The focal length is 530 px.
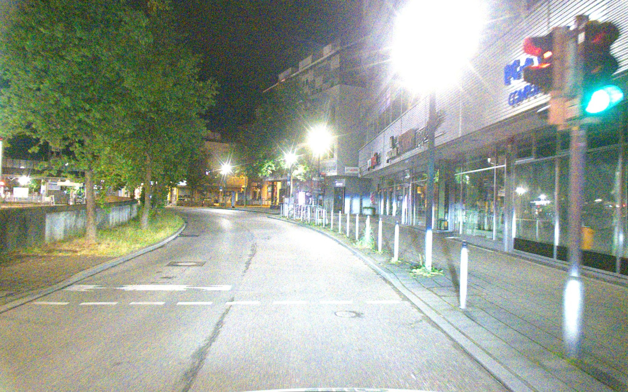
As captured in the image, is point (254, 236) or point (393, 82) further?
point (393, 82)

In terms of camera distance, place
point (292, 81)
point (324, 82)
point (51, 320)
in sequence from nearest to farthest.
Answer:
point (51, 320), point (292, 81), point (324, 82)

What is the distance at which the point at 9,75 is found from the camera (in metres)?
12.2

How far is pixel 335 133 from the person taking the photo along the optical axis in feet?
155

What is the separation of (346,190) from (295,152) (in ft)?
18.4

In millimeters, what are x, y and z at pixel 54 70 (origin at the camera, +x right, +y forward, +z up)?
(-6982, 13916, 3079)

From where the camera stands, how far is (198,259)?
13.1 metres

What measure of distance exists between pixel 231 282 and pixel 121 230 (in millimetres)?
12248

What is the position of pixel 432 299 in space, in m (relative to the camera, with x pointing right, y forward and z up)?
(1.71, 7.99, -1.54)

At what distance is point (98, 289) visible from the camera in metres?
9.03

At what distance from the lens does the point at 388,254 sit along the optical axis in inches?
538

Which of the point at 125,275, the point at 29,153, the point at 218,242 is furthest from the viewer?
the point at 218,242

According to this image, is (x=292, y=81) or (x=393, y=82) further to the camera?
(x=292, y=81)

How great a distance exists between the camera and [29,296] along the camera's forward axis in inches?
318

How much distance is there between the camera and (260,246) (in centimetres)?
1728

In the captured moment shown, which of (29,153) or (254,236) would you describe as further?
(254,236)

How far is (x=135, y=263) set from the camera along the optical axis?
40.3 feet

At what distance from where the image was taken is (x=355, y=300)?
799 cm

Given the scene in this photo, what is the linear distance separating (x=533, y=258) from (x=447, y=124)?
4.89 metres

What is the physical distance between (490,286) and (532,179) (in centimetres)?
580

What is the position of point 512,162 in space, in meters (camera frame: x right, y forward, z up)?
(5.52, 15.06, 0.82)

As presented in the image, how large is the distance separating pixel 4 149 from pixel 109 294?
249 inches

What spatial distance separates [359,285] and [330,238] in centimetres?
1097
